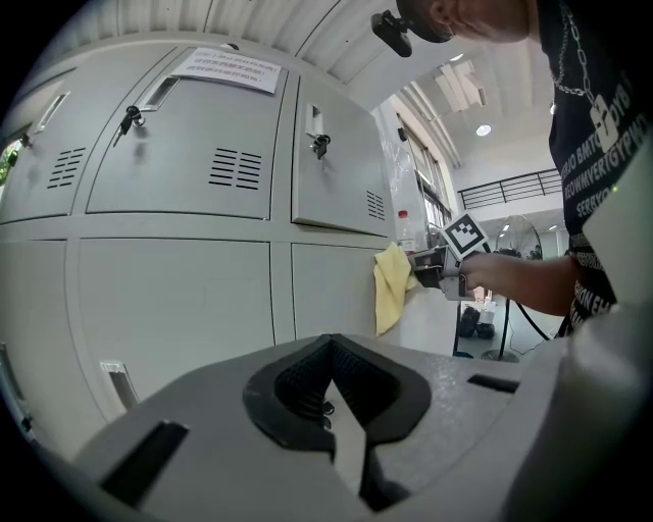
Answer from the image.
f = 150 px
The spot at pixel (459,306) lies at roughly one thousand one hundred seventy millimetres from the camera.
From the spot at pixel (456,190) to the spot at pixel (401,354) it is six thousand nine hundred eighteen millimetres.
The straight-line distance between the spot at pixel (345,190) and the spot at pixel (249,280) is two hundred thirty-three millimetres.
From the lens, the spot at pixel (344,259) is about two hundred seventy-eight millimetres away.
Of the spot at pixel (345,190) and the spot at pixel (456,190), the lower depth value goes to the spot at pixel (345,190).
